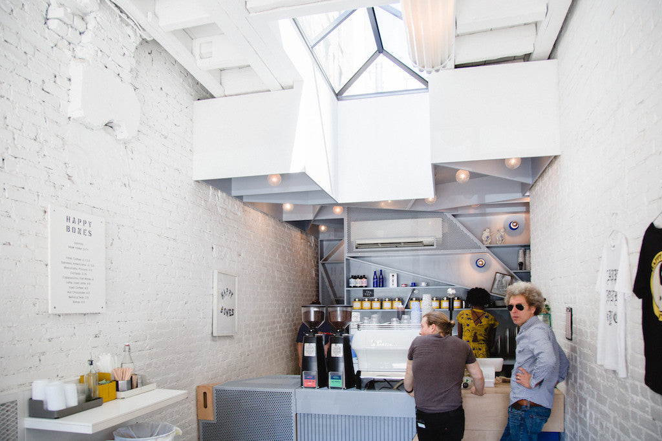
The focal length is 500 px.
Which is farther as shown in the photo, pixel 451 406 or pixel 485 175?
pixel 485 175

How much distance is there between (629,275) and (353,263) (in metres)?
5.23

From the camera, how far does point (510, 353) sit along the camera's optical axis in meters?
7.09

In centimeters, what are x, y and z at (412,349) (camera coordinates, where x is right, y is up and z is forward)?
(57, -92, 357)

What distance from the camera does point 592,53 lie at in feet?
11.1

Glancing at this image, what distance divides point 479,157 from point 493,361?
1.77m

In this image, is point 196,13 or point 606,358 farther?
point 196,13

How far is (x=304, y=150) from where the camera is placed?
4695 mm

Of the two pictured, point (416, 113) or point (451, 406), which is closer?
point (451, 406)

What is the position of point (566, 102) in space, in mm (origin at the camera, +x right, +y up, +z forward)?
(1915, 956, 4094)

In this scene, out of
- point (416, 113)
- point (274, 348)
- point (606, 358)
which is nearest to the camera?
point (606, 358)

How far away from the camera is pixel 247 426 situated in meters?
4.50

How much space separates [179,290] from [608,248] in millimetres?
3399

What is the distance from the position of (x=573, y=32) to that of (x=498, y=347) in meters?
4.61

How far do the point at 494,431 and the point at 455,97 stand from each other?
284 cm

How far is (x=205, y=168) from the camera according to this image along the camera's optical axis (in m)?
4.87

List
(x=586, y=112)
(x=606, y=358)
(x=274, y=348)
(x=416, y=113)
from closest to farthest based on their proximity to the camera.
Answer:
(x=606, y=358) < (x=586, y=112) < (x=416, y=113) < (x=274, y=348)

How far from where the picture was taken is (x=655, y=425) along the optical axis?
2.39 metres

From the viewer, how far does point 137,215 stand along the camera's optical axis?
13.1ft

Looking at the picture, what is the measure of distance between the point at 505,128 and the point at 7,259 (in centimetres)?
384

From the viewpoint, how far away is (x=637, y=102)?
2.63m

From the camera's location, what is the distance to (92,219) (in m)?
3.43

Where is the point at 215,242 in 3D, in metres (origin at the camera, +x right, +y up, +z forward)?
(-1.22, -0.23, 5.32)
